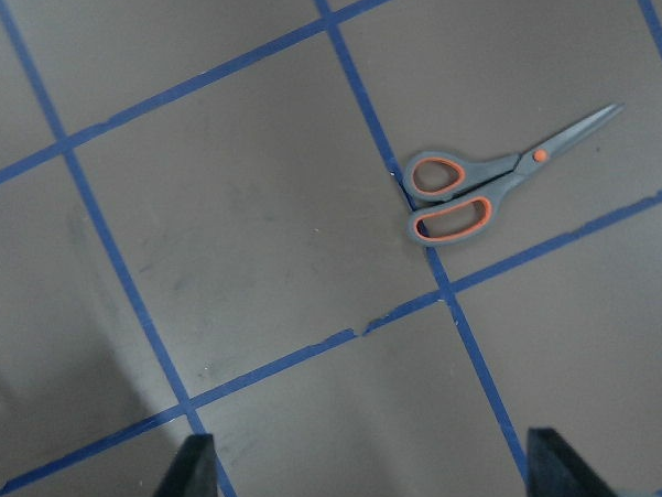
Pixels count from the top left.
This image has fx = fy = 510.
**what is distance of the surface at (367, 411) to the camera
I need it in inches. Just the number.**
16.9

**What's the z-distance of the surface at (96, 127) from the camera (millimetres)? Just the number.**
417

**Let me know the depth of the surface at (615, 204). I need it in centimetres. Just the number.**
41.9

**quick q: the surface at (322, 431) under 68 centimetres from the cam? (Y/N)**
Y

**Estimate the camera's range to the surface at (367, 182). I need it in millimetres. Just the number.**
419

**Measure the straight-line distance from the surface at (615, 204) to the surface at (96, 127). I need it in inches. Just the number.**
16.9

